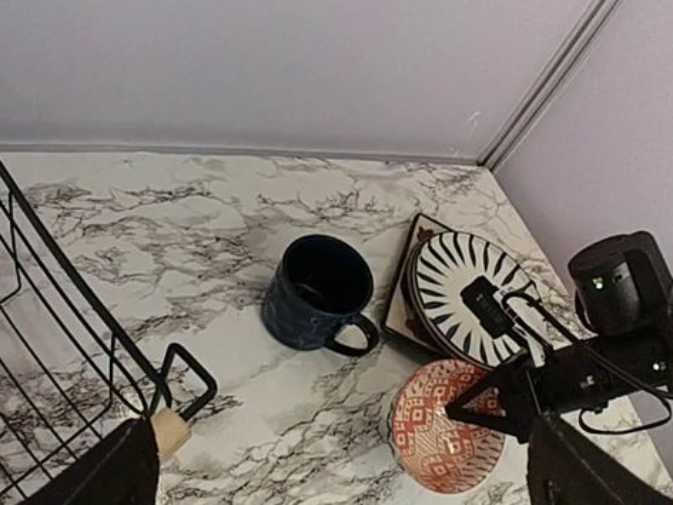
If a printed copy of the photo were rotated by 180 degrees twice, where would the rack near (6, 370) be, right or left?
Left.
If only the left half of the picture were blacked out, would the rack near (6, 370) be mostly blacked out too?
Yes.
